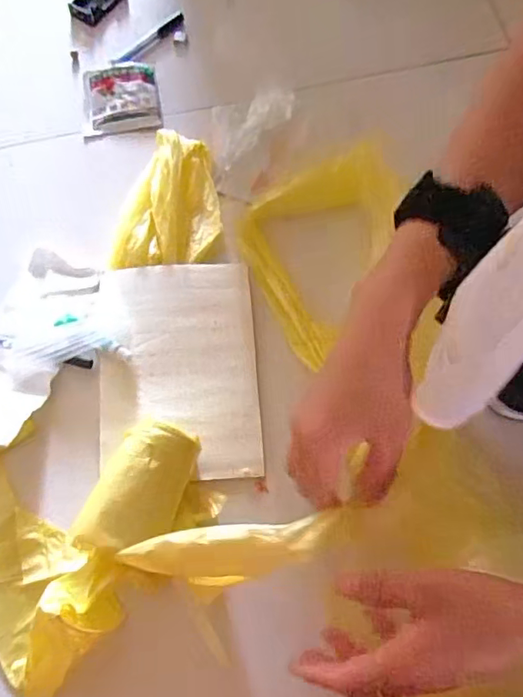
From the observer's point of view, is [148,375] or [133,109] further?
[133,109]

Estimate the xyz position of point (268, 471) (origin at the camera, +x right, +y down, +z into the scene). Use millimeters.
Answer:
(4, 99, 402)

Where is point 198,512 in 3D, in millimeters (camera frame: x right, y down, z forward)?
(-47, 124, 373)

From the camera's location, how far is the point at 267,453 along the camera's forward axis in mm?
407

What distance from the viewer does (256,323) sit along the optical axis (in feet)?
1.463

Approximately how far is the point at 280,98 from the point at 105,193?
0.646 feet

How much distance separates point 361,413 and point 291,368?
0.134m

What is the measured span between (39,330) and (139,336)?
0.084 metres

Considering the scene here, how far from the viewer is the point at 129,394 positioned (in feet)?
1.367

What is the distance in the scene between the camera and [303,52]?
0.589 meters

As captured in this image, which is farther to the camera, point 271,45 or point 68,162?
point 271,45

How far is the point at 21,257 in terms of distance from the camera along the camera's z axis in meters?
0.580

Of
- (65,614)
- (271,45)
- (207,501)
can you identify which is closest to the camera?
(65,614)

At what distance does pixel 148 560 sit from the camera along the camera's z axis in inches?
13.13

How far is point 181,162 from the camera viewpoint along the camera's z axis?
1.612ft

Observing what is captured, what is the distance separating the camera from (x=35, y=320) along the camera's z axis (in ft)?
1.425

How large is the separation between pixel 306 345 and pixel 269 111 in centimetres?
23.4

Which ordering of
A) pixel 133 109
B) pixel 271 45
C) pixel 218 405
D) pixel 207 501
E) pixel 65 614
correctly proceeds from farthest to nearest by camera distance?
pixel 271 45 > pixel 133 109 > pixel 218 405 > pixel 207 501 > pixel 65 614

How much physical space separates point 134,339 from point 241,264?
11.3cm

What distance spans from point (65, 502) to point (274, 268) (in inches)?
10.24

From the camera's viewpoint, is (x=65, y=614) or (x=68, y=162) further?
(x=68, y=162)

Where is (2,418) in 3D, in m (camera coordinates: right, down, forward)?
(-0.202, 0.055, 0.388)

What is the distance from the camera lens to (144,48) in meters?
0.571
